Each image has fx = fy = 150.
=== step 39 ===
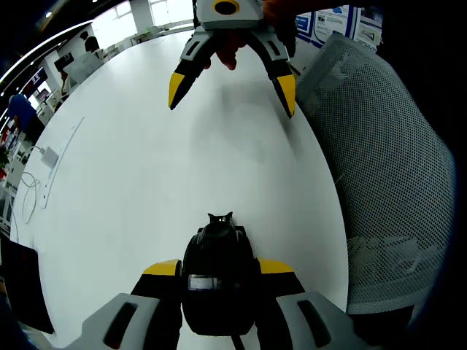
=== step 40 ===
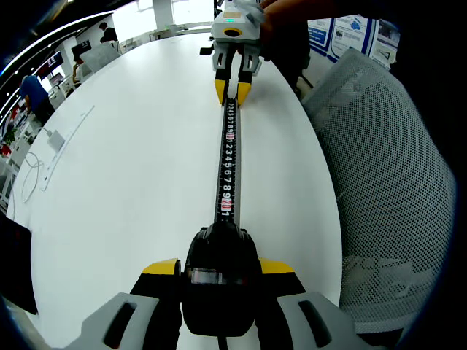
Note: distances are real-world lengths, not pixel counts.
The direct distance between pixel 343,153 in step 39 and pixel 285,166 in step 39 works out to 4.8 inches.
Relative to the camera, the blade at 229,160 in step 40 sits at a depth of 7.6 inches.
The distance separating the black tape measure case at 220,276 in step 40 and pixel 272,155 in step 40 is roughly 7.0 inches.
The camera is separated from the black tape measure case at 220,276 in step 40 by 2.8 inches.
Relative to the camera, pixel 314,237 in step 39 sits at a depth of 6.0 inches.
